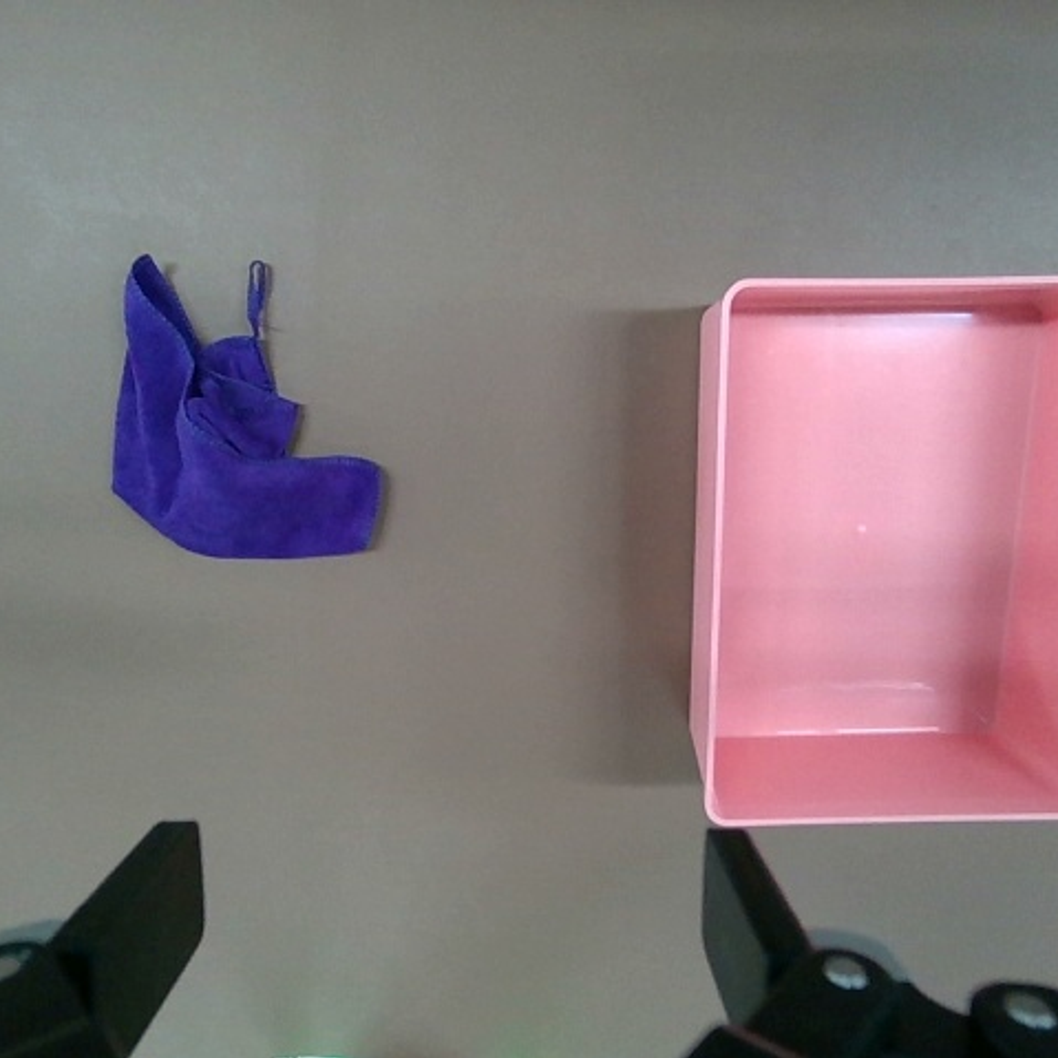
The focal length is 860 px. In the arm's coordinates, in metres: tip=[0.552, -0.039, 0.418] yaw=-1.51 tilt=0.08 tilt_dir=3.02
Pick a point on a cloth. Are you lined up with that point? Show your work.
Cloth: at (259, 491)
Spot straight below the gripper: (504, 499)
Error right in the picture ≈ -0.159 m
Error up in the picture ≈ 0.012 m
Picture right, in the arm's axes = (cos(yaw), sin(yaw)) = (cos(-1.51), sin(-1.51)) = (0.061, -0.998)
Picture up, in the arm's axes = (-sin(yaw), cos(yaw)) = (0.998, 0.061)
Move = error right × picture right + error up × picture up = -0.159 × (0.061, -0.998) + 0.012 × (0.998, 0.061) = (0.002, 0.159) m
New position = tip + move = (0.552, -0.039) + (0.002, 0.159) = (0.554, 0.120) m
Distance to move = √(0.002² + 0.159²) = 0.159 m
Lined up (within 0.02 m)? 0.159 ≥ 0.02, so no
